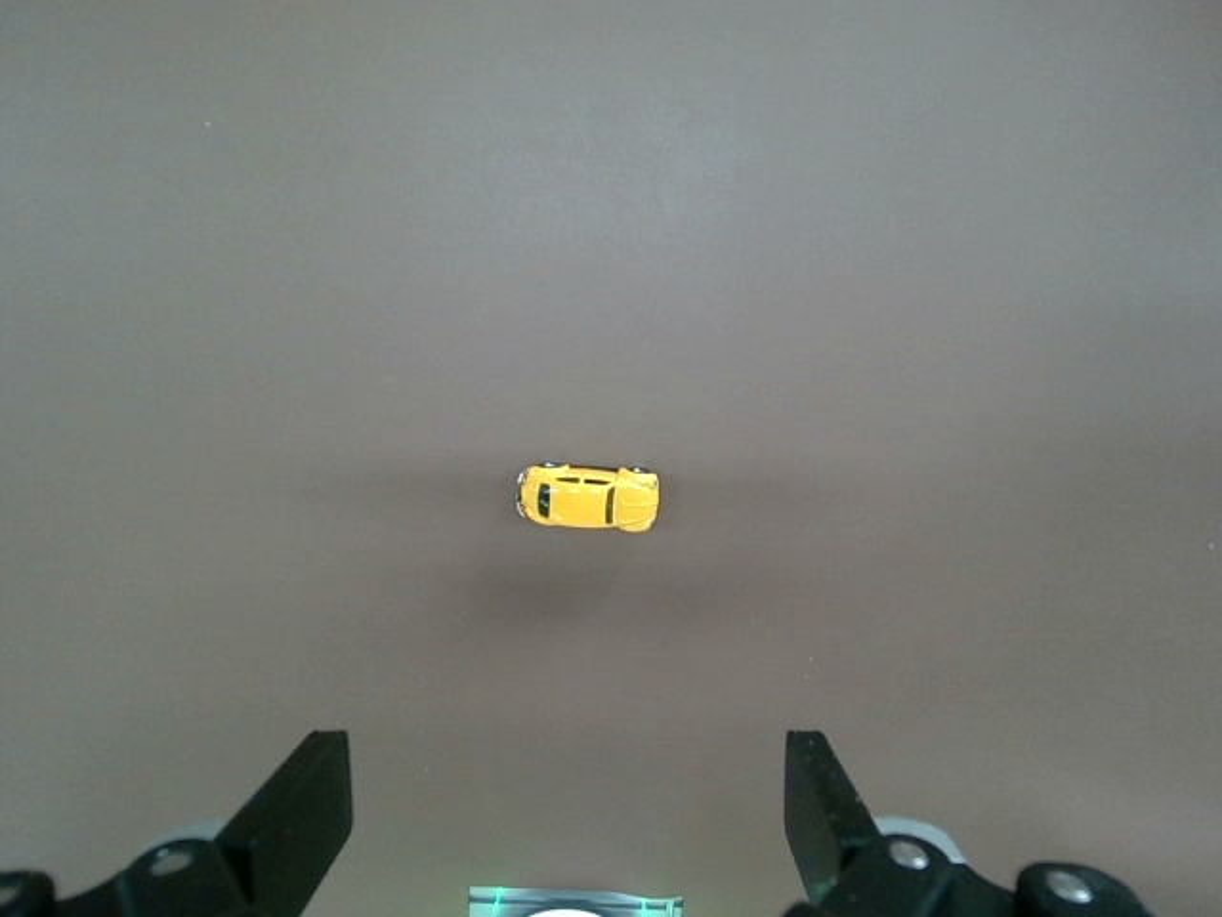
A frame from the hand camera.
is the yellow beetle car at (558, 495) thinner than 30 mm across No.
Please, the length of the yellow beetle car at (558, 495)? Looks like 108 mm.
